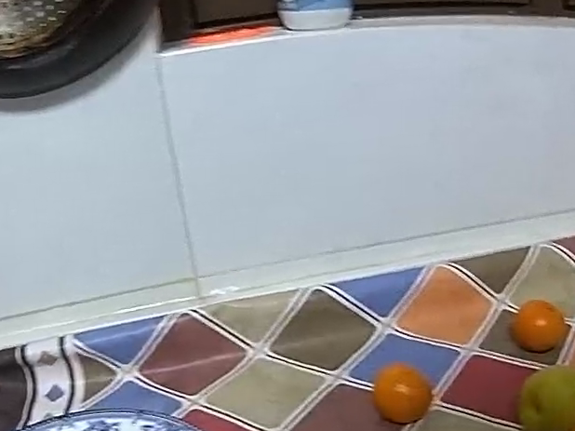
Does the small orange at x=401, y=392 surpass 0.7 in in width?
Yes
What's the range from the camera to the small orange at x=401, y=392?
~36.3 cm
